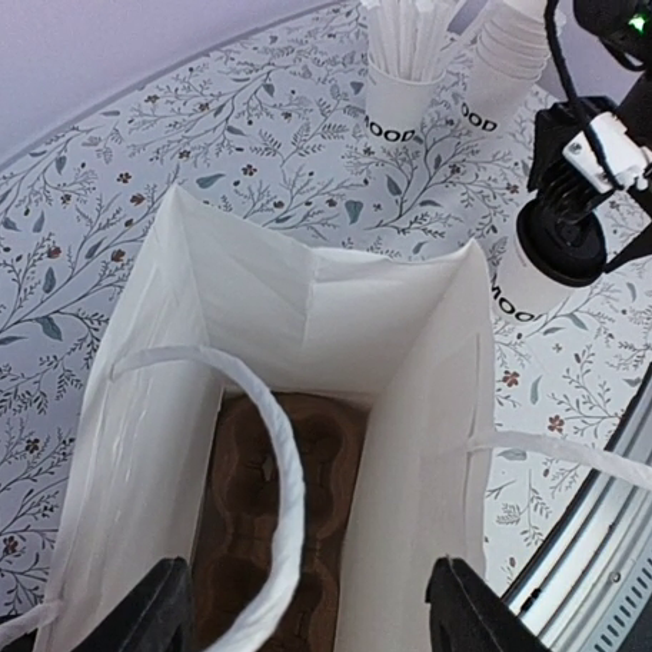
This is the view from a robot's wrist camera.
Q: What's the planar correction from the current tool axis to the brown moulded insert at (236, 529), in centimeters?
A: 5.4 left and 18.2 down
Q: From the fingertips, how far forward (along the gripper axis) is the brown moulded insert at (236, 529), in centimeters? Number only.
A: 17.7
